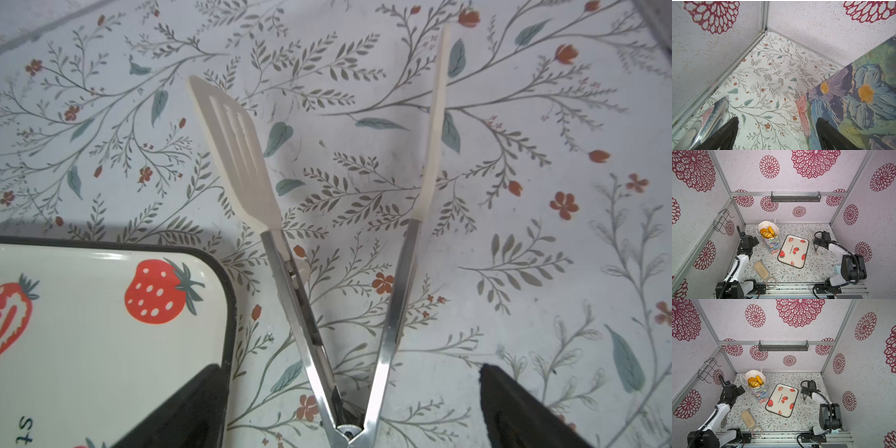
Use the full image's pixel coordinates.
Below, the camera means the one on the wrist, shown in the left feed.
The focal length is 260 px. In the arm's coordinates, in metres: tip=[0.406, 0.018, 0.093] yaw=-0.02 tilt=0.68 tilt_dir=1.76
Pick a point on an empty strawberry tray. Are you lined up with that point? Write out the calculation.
Empty strawberry tray: at (100, 347)
Where the gripper would land if lowered vertically: (371, 337)
Error right in the picture ≈ -0.202 m
Error up in the picture ≈ -0.011 m
Picture right, in the arm's axes = (cos(yaw), sin(yaw)) = (cos(-0.02), sin(-0.02)) = (1.000, -0.020)
Picture up, in the arm's axes = (-sin(yaw), cos(yaw)) = (0.020, 1.000)
Move = error right · picture right + error up · picture up = -0.202 · (1.000, -0.020) + (-0.011) · (0.020, 1.000) = (-0.202, -0.007) m
New position = tip + move = (0.406, 0.018) + (-0.202, -0.007) = (0.204, 0.011) m
Distance to move = √((-0.202)² + (-0.007)²) = 0.202 m
Lined up (within 0.02 m)? 0.202 ≥ 0.02, so no
